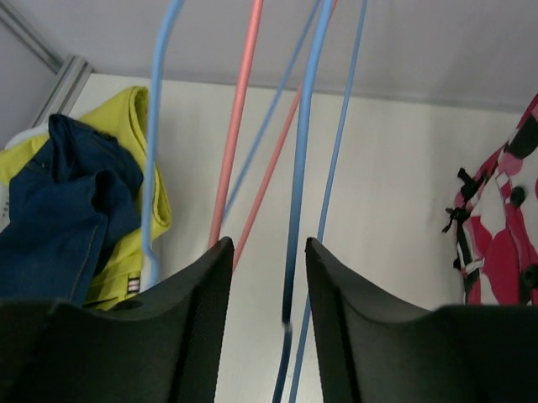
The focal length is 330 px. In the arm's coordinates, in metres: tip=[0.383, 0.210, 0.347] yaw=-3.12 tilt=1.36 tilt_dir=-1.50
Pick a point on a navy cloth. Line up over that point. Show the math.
Navy cloth: at (71, 196)
Spot straight below the gripper: (324, 324)
Error right in the image ≈ -0.299 m
Error up in the image ≈ 0.142 m
Image right, in the arm's axes = (cos(yaw), sin(yaw)) = (cos(-3.12), sin(-3.12)) = (-1.000, -0.022)
Image up, in the arm's axes = (-sin(yaw), cos(yaw)) = (0.022, -1.000)
Move = error right × image right + error up × image up = -0.299 × (-1.000, -0.022) + 0.142 × (0.022, -1.000) = (0.302, -0.135) m
Goal = tip + move = (0.383, 0.210) + (0.302, -0.135) = (0.685, 0.075) m
Distance to move = √(0.302² + (-0.135)²) = 0.331 m
Already lined up (within 0.02 m)? 0.331 ≥ 0.02, so no
